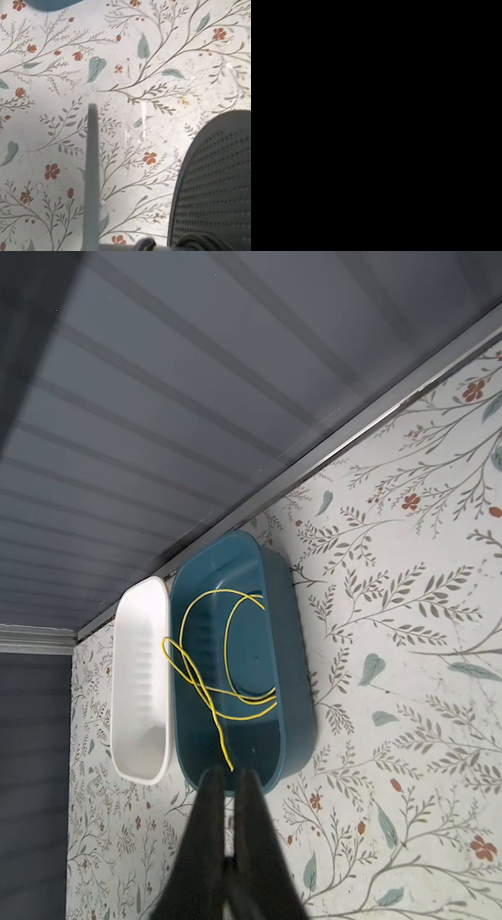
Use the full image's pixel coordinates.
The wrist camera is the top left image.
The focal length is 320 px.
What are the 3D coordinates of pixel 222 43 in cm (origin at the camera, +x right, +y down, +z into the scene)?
(10.9, -8.8, 38.9)

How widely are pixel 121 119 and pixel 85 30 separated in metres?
0.113

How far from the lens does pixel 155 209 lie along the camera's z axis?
0.329m

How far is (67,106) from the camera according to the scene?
0.353 meters

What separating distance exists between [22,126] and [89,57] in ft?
0.349

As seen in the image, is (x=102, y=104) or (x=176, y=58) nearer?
(x=102, y=104)

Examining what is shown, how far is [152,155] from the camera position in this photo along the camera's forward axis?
34.4 centimetres

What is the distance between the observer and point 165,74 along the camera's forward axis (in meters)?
0.373

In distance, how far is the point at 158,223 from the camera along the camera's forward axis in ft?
1.065

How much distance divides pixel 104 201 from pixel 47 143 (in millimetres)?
84

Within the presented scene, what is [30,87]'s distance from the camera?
0.356 m

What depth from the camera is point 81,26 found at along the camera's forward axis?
0.383 metres

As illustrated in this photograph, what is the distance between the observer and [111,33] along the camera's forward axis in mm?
383

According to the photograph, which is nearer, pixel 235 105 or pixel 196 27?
pixel 235 105

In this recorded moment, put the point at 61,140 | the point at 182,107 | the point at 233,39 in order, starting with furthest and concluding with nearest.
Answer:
the point at 233,39 > the point at 182,107 > the point at 61,140

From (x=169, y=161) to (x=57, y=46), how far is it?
179 millimetres

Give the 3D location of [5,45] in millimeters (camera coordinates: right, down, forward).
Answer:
(-144, -89, 368)

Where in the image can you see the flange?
[90, 194]
